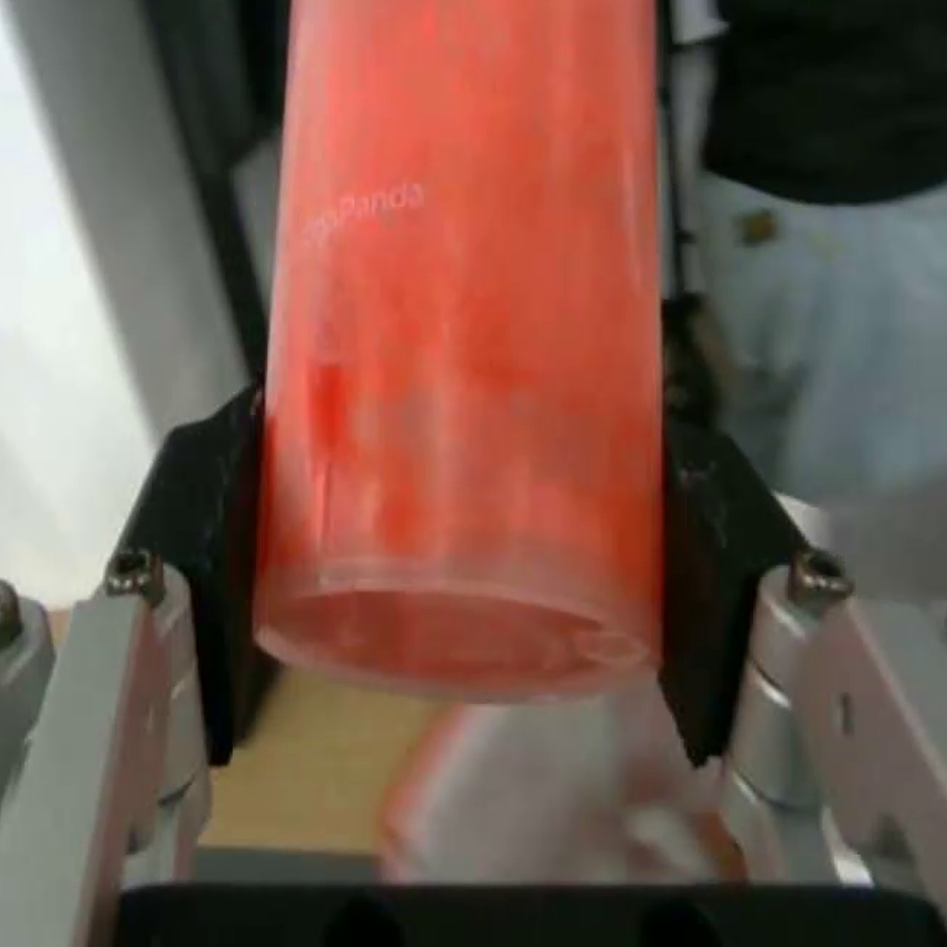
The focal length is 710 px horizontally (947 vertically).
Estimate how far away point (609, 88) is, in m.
0.101
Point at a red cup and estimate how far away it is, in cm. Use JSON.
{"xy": [464, 311], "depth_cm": 9.1}
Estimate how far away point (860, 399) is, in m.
0.927
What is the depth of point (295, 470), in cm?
9.8
